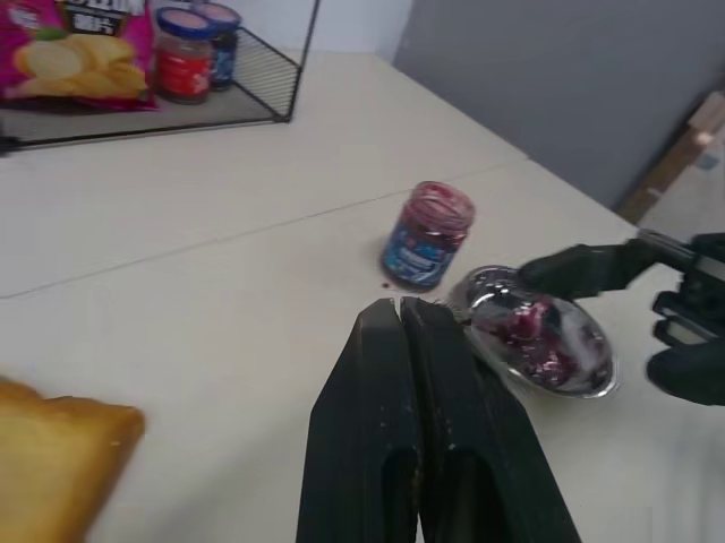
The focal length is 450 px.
Give me the width of the jar at column 428, row 234, please.
A. 5.1cm B. 10.2cm C. 39.8cm D. 20.1cm
A
What is the longest dimension of the jar at column 428, row 234?
A. 9.0cm B. 5.4cm
A
Tell me which of the bread slice at column 66, row 447 and the jar at column 428, row 234 is more distant from the lens.
A. the jar B. the bread slice
A
how far is it the bread slice at column 66, row 447 to the jar at column 428, row 234
A. 25.8cm B. 48.7cm
A
